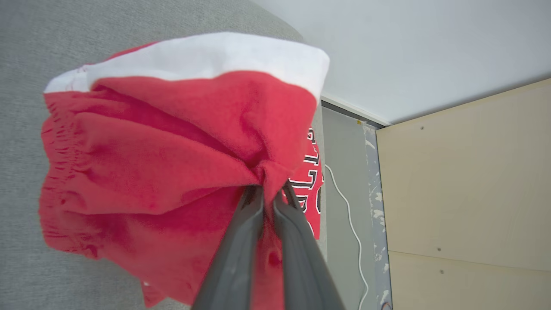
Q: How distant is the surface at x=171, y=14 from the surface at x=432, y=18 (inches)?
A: 21.6
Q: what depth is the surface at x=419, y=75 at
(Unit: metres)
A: 0.645
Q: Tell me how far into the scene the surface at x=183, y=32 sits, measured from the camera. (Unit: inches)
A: 9.3
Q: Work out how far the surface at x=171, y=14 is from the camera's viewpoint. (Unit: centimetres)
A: 23.2
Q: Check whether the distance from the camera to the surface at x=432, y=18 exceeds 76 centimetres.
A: nope
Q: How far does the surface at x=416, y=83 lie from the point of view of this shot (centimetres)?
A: 68.2
